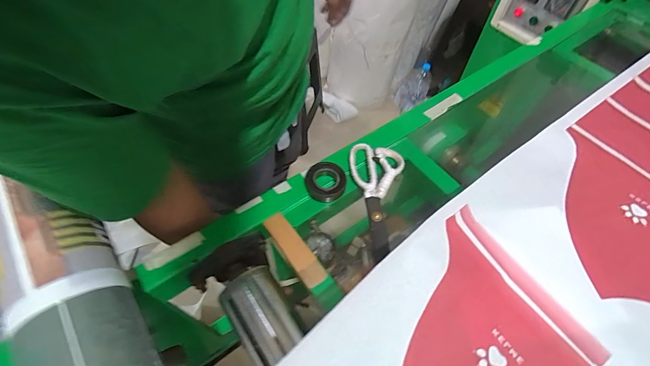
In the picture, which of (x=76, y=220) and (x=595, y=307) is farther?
(x=595, y=307)

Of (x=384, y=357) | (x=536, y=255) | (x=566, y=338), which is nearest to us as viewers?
(x=384, y=357)

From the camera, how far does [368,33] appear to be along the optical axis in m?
1.340

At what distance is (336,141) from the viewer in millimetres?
1662

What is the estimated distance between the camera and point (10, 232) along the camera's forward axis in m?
0.323

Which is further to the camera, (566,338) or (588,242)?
(588,242)

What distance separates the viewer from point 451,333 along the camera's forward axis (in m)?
0.373

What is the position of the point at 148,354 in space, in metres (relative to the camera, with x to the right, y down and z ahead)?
(-0.168, 0.163, 0.311)

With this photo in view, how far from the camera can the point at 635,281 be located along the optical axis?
0.414 m

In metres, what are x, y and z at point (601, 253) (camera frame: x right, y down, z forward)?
(0.370, 0.094, 0.438)

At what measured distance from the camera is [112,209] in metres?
0.349

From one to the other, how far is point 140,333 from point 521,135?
1218mm

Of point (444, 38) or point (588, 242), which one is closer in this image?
point (588, 242)

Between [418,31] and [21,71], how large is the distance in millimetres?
1624

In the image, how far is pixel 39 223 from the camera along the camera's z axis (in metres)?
0.330

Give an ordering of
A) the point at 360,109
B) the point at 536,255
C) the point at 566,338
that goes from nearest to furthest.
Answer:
the point at 566,338 < the point at 536,255 < the point at 360,109

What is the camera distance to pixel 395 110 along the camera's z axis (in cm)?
172.7

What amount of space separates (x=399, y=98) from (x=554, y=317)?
1481 millimetres

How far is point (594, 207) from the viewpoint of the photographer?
0.481 meters

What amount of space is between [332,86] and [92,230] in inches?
60.82

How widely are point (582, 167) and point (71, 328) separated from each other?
2.267 ft

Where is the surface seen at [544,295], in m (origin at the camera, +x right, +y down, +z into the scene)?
(0.269, 0.138, 0.401)

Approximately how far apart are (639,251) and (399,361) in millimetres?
370
